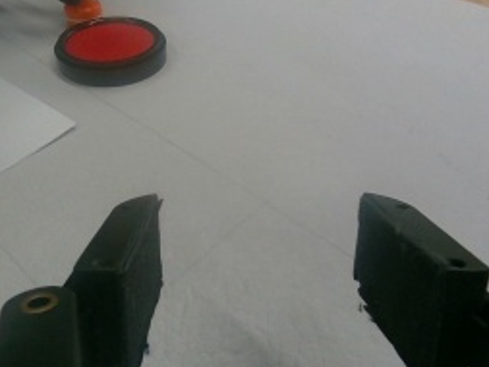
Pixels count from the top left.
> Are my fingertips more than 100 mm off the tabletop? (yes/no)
No.
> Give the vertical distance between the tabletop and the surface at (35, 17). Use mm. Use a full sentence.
Measured up from the tabletop, the surface at (35, 17) is at 0 mm.
